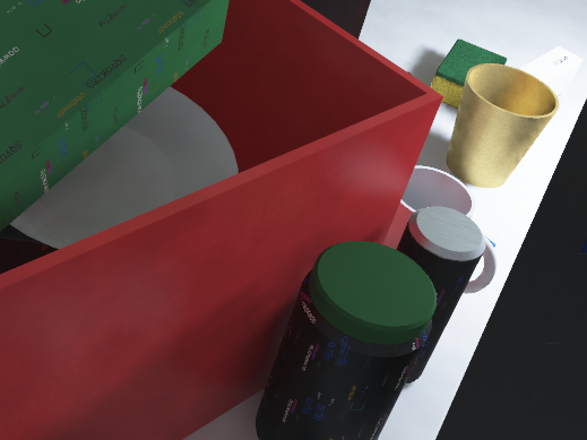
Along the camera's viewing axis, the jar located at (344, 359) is 54.2 centimeters out.
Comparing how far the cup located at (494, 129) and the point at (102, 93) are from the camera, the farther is the cup located at (494, 129).
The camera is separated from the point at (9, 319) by 40.3 centimeters.
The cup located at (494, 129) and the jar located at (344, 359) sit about 40.2 centimeters from each other.
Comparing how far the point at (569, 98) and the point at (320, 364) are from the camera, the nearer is the point at (320, 364).
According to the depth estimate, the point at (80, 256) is 41.4 centimeters from the camera.
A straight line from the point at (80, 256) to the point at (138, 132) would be 22.4 centimeters long.
